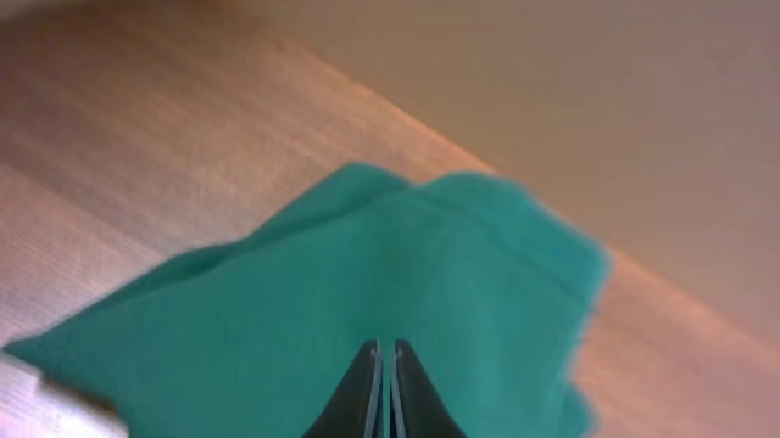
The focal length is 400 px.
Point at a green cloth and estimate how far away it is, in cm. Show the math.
Location: (440, 263)
Edge pixels: (101, 301), (593, 300)
Span in pixels = sqrt((593 - 101)^2 + (301 - 300)^2) = 492 px
Real span ≈ 37.3 cm
Depth = focal length * real span / span in pixels = 400 * 37.3 / 492 = 30.3 cm
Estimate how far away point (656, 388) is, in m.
0.329
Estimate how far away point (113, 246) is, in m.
0.241
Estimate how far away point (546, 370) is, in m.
0.292
